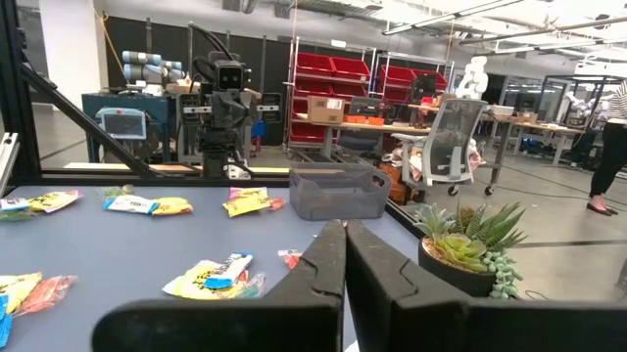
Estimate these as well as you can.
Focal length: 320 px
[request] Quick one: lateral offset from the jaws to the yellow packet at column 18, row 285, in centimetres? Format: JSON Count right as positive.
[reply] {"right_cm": -33.2}
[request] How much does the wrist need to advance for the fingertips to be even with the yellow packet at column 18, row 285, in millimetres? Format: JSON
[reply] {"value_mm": 181}
